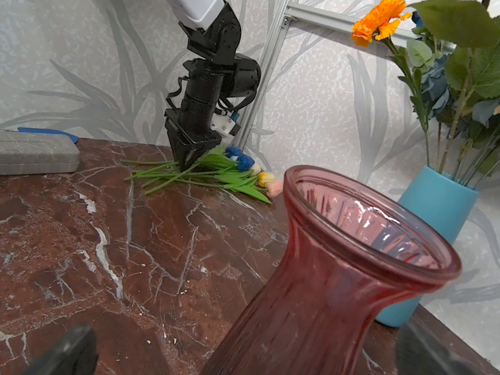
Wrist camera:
To push the teal vase off the farther of the photo's left and right edges, which side of it do I poke, left or right?

right

Scrolling through this picture from its lower end, which of the orange marigold or the teal vase do you come across first?

the teal vase

If this image were spun half a turn, would the gripper appear left of the orange marigold?

no

If the image is covered over from the top downward, is the teal vase hidden before the orange marigold?

no

